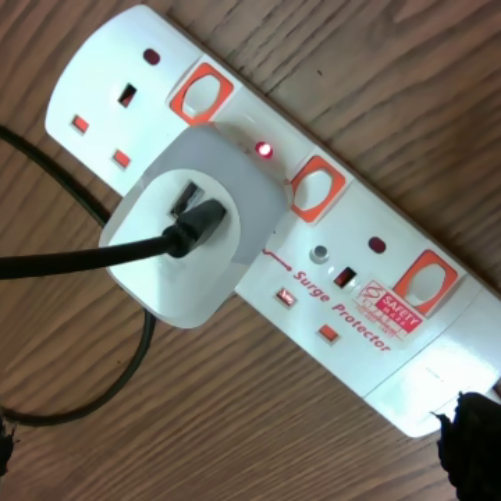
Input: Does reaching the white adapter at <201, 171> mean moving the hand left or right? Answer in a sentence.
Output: The lateral correction needed for the white adapter at <201, 171> is to the left.
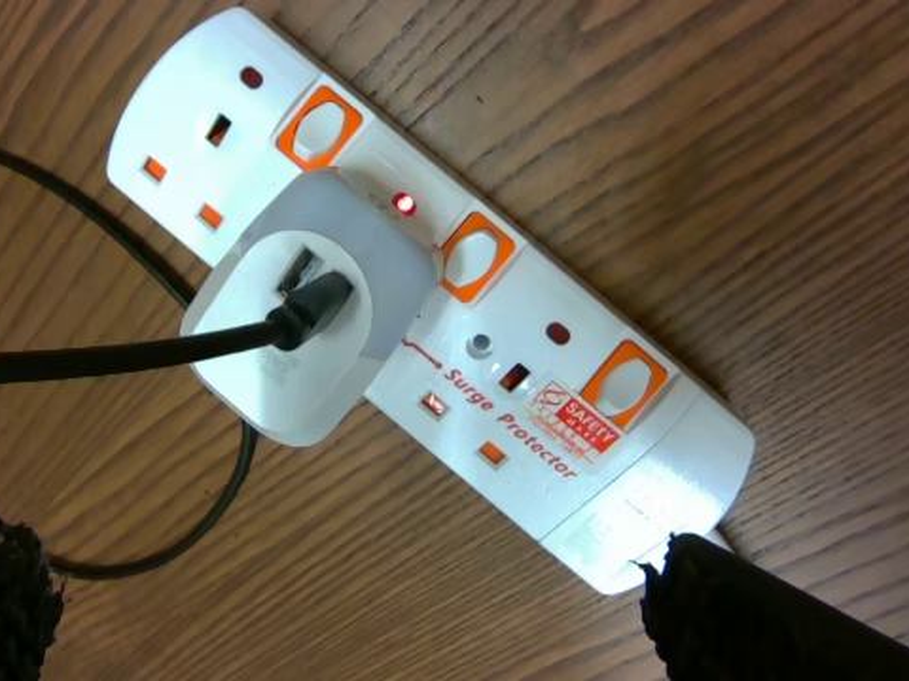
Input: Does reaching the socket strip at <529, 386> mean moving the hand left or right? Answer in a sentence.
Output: The lateral correction needed for the socket strip at <529, 386> is to the right.
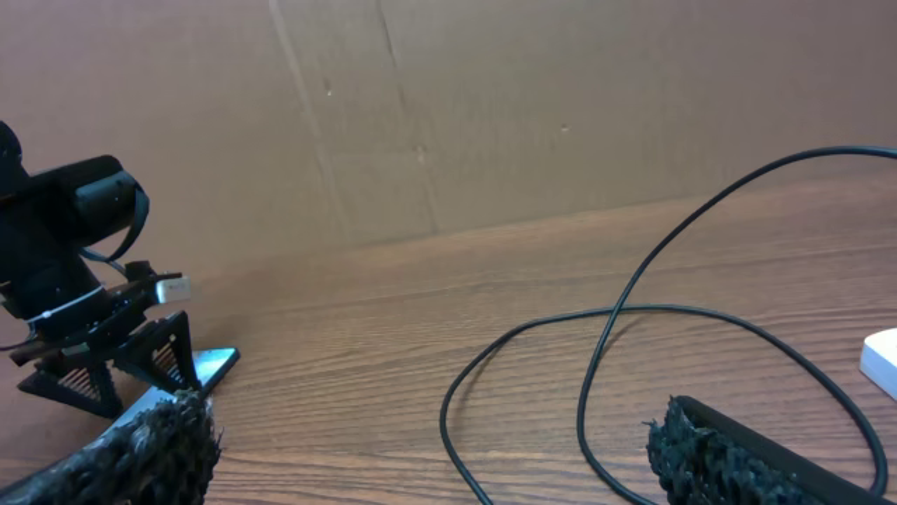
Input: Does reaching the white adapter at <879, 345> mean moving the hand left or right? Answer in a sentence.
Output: The lateral correction needed for the white adapter at <879, 345> is to the right.
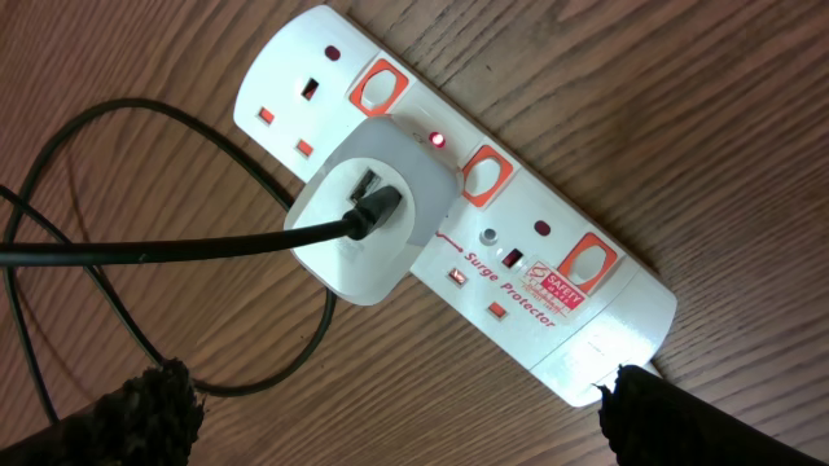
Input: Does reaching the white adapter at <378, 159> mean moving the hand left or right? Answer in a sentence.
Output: The lateral correction needed for the white adapter at <378, 159> is to the left.
